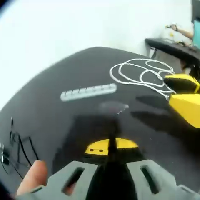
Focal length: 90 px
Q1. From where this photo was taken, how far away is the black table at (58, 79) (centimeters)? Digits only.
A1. 27.7

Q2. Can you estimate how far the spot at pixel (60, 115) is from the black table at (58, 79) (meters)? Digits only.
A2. 0.163

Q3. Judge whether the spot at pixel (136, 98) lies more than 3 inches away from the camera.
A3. yes

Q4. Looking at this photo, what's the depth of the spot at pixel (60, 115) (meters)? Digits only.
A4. 0.166

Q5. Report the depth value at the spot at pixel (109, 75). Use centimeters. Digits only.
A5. 23.4

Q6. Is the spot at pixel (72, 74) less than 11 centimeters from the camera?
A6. no

